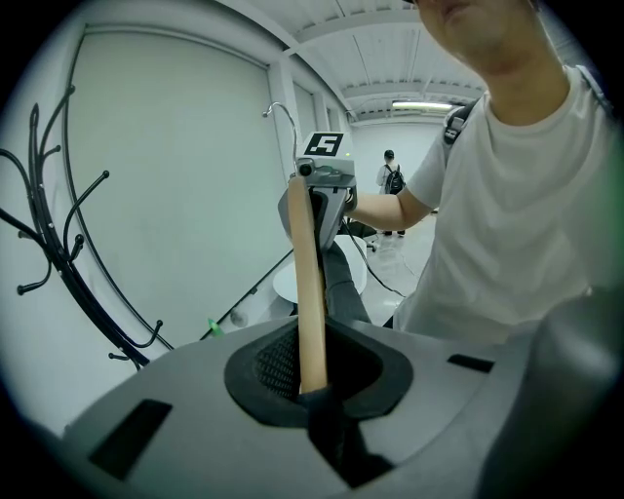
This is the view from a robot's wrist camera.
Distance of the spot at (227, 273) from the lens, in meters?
0.96 metres
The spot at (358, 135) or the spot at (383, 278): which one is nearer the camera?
the spot at (383, 278)
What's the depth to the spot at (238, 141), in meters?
0.89 metres
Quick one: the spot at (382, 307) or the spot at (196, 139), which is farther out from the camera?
the spot at (382, 307)
